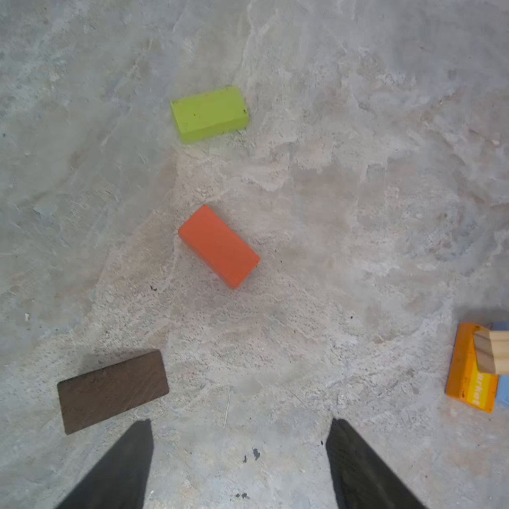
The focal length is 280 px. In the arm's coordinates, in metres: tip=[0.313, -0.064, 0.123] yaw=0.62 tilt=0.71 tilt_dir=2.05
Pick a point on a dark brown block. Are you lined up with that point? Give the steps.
Dark brown block: at (113, 391)
Where the gripper would land if lowered straight down: (218, 386)
Error right in the image ≈ -0.070 m
Error up in the image ≈ 0.000 m
Image right, in the arm's axes = (cos(yaw), sin(yaw)) = (cos(0.62), sin(0.62)) = (0.814, 0.581)
Image up, in the arm's axes = (-sin(yaw), cos(yaw)) = (-0.581, 0.814)
Move = error right × image right + error up × image up = -0.070 × (0.814, 0.581) + 0.000 × (-0.581, 0.814) = (-0.057, -0.041) m
Goal = tip + move = (0.313, -0.064) + (-0.057, -0.041) = (0.256, -0.105) m
Length of the move = √((-0.057)² + (-0.041)²) = 0.070 m
Lined up (within 0.02 m)? 0.070 ≥ 0.02, so no
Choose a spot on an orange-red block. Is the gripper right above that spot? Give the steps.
Orange-red block: at (219, 246)
Where the gripper would land if lowered straight down: (218, 386)
Error right in the image ≈ -0.002 m
Error up in the image ≈ 0.095 m
Image right, in the arm's axes = (cos(yaw), sin(yaw)) = (cos(0.62), sin(0.62)) = (0.814, 0.581)
Image up, in the arm's axes = (-sin(yaw), cos(yaw)) = (-0.581, 0.814)
Move = error right × image right + error up × image up = -0.002 × (0.814, 0.581) + 0.095 × (-0.581, 0.814) = (-0.057, 0.076) m
Goal = tip + move = (0.313, -0.064) + (-0.057, 0.076) = (0.256, 0.012) m
Length of the move = √((-0.057)² + 0.076²) = 0.095 m
Lined up (within 0.02 m)? 0.095 ≥ 0.02, so no
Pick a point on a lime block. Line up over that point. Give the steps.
Lime block: at (208, 113)
Where the gripper would land if lowered straight down: (218, 386)
Error right in the image ≈ -0.012 m
Error up in the image ≈ 0.203 m
Image right, in the arm's axes = (cos(yaw), sin(yaw)) = (cos(0.62), sin(0.62)) = (0.814, 0.581)
Image up, in the arm's axes = (-sin(yaw), cos(yaw)) = (-0.581, 0.814)
Move = error right × image right + error up × image up = -0.012 × (0.814, 0.581) + 0.203 × (-0.581, 0.814) = (-0.128, 0.158) m
Goal = tip + move = (0.313, -0.064) + (-0.128, 0.158) = (0.185, 0.094) m
Length of the move = √((-0.128)² + 0.158²) = 0.203 m
Lined up already (within 0.02 m)? 0.203 ≥ 0.02, so no
